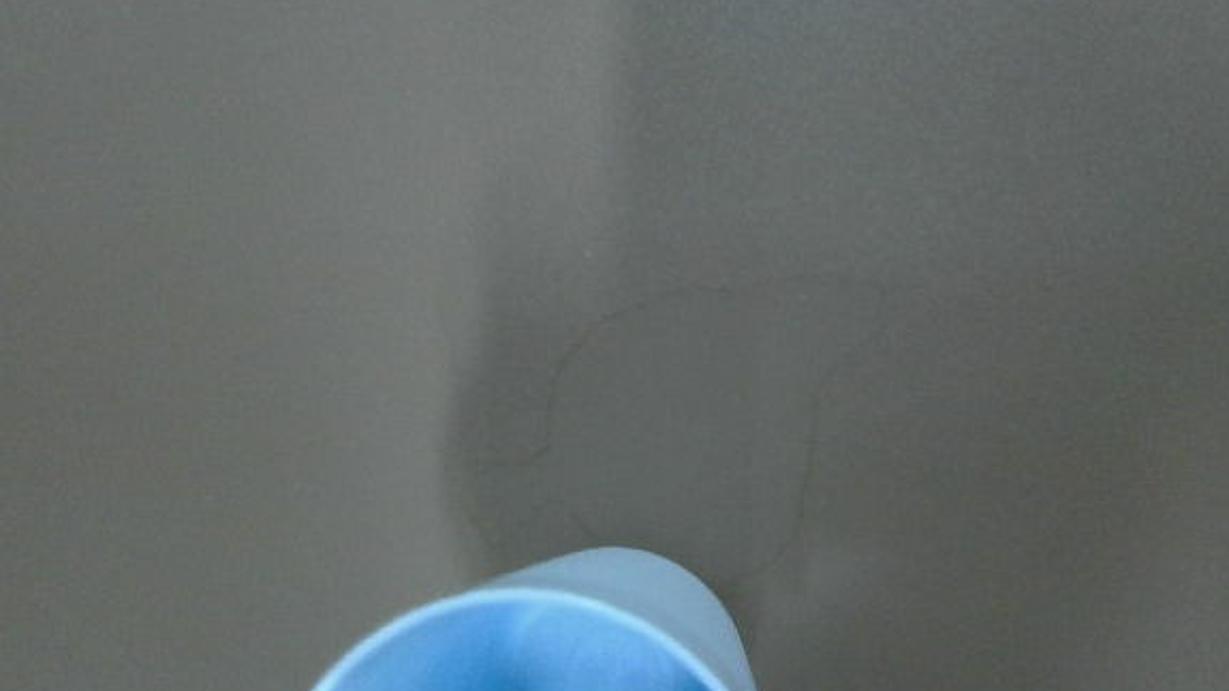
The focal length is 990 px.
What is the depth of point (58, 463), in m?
0.244
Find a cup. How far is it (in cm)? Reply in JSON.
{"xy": [590, 672], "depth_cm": 22.6}
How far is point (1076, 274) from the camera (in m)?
0.213
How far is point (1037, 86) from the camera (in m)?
0.215
